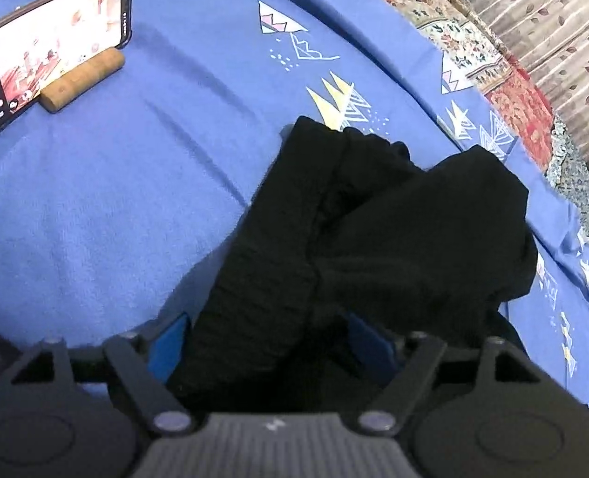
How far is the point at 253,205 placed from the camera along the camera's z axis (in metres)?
0.217

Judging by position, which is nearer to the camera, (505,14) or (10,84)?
(10,84)

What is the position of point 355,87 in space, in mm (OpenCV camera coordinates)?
(77, -187, 396)

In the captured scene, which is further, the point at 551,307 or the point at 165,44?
the point at 551,307

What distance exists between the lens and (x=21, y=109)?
0.169 m

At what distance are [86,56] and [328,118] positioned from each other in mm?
227

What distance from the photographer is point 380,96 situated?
427mm

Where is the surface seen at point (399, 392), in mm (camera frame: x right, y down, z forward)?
(24, 34, 69)

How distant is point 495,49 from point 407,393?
0.980 metres

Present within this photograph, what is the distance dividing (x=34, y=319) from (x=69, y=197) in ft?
0.242

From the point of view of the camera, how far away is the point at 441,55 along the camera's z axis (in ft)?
1.725

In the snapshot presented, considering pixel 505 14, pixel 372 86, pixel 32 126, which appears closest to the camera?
pixel 32 126

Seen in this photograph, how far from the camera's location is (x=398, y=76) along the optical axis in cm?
48.2

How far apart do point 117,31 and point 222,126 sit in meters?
0.125

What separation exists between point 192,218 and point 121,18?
0.596 ft

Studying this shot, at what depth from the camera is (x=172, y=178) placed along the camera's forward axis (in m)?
0.208

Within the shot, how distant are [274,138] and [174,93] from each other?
0.287ft

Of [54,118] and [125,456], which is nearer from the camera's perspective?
[125,456]

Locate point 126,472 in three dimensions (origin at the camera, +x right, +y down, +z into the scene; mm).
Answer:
(-27, 38, 42)

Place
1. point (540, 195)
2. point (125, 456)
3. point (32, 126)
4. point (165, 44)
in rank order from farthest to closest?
point (540, 195) → point (165, 44) → point (32, 126) → point (125, 456)

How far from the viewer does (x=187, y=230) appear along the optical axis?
19.7cm

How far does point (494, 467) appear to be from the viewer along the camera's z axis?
0.042m

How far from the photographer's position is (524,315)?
40.6cm
